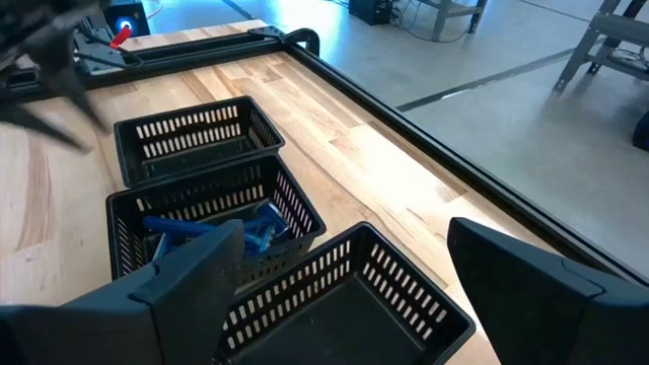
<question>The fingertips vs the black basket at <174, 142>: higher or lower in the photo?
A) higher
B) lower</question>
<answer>B)</answer>
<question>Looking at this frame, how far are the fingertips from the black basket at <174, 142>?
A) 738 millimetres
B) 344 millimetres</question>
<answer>B)</answer>
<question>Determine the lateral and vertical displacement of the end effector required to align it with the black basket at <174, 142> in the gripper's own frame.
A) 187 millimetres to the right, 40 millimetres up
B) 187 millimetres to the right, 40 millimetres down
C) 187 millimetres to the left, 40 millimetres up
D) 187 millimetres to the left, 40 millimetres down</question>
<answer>D)</answer>
